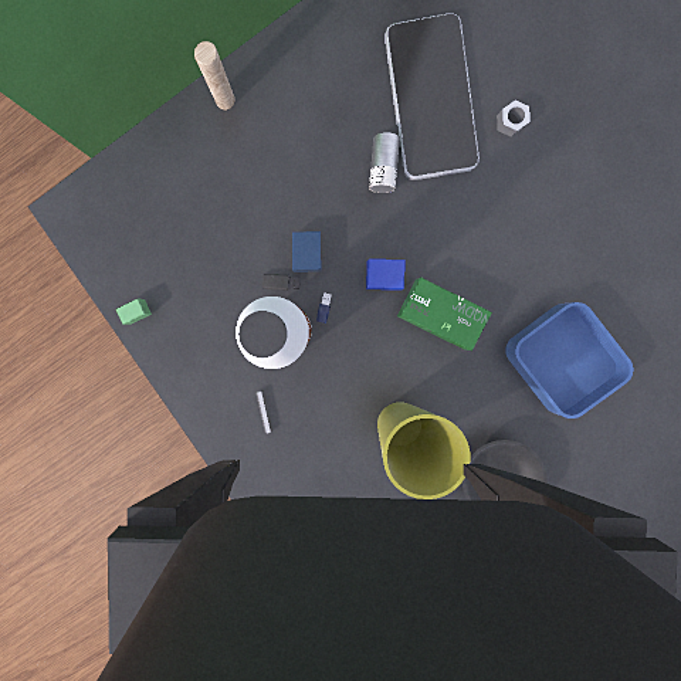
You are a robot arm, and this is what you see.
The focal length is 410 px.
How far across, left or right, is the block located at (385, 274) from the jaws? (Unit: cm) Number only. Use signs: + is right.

5.8

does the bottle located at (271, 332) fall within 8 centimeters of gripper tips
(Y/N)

N.

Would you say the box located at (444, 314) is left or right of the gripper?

right

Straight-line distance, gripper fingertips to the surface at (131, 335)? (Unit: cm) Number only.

35.8

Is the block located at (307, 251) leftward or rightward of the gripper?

left

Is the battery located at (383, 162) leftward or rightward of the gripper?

right

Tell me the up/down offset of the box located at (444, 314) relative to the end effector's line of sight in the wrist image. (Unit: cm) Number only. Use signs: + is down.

-6.1

